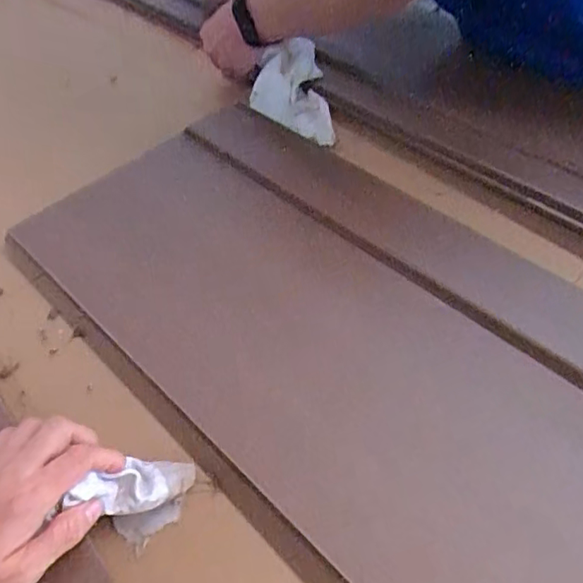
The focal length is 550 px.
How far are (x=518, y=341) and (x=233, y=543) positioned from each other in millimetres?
250

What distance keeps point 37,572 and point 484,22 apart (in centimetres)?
65.8

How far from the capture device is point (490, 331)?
16.75 inches

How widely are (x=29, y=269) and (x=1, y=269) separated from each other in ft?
0.084

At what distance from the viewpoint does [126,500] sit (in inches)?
14.19

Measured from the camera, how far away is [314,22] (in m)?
0.697

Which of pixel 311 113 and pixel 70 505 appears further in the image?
pixel 311 113

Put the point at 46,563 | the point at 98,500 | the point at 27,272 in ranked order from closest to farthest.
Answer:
the point at 46,563 → the point at 98,500 → the point at 27,272

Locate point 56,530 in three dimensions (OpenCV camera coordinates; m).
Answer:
(-0.137, 0.140, 0.322)

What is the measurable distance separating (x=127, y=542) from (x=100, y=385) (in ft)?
0.424

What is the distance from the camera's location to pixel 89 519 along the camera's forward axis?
0.337m

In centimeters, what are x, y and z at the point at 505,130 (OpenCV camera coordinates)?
(30.1, -22.6, 77.5)

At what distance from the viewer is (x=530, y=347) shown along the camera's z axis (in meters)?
0.407

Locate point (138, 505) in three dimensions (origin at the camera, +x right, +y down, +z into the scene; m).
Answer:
(-0.101, 0.140, 0.362)

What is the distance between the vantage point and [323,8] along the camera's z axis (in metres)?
0.660

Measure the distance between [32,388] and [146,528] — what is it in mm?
158

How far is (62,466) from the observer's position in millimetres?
335

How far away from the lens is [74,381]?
1.449 feet

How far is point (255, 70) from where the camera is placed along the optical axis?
77.0cm

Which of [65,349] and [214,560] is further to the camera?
[65,349]

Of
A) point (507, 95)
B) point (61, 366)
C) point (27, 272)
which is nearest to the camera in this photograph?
point (61, 366)

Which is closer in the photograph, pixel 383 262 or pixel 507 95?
pixel 383 262

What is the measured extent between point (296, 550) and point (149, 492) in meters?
0.104
